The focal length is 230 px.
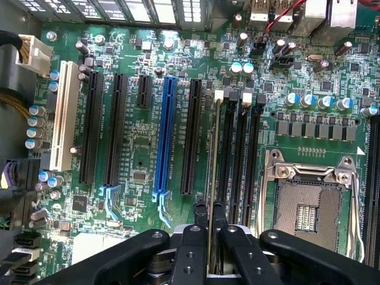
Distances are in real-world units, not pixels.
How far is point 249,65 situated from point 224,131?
5.5 cm

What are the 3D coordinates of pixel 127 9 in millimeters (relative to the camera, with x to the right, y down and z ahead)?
(-46, -102, 173)

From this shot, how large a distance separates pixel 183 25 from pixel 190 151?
10.1cm

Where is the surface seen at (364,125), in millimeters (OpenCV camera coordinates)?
(139, -16, 183)

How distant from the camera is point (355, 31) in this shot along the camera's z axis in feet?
0.61

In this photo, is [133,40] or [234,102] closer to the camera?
[234,102]

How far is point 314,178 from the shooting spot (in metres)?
0.18

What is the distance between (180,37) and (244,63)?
57mm

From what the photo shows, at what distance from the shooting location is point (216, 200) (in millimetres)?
184

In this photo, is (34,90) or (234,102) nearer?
(234,102)

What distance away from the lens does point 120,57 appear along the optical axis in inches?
7.63

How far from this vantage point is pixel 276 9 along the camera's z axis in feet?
0.57

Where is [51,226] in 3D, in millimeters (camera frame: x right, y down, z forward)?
(-115, 68, 192)

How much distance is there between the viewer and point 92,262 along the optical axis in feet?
0.26

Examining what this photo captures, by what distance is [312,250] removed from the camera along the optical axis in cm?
8.7

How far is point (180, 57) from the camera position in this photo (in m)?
0.19

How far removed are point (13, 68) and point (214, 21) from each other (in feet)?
0.54

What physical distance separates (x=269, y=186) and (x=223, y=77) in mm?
95

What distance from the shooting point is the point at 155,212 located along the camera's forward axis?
18.9 centimetres

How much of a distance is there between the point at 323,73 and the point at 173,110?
0.407 ft
